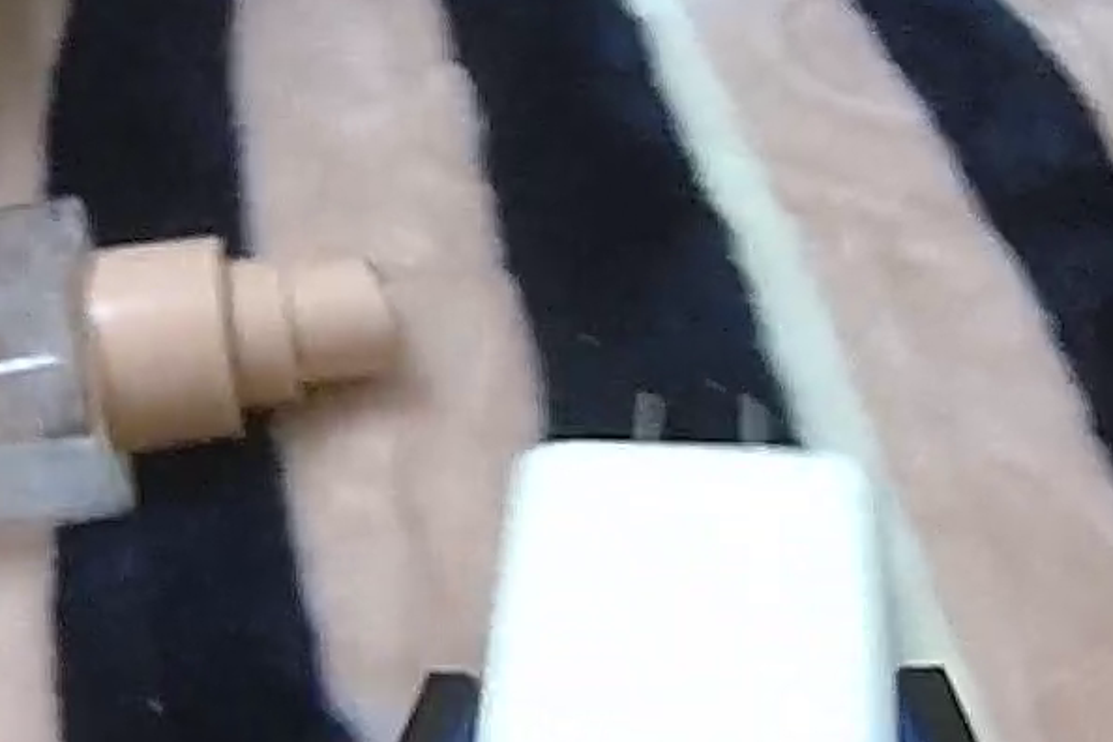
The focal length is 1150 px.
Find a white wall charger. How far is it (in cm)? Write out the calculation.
Pixel: (684, 677)
Opposite edges: (485, 662), (892, 678)
Size in the image = sqrt((892 - 485)^2 + (678 - 662)^2) = 407 px
Physical size ≈ 3.9 cm
Distance = focal length * physical size / size in the image = 1150 * 3.9 / 407 = 11.0 cm
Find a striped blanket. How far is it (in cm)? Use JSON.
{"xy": [1089, 152], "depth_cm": 18.7}
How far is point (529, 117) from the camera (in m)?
0.173
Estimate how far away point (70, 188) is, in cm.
15.4
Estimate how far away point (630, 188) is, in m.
0.168
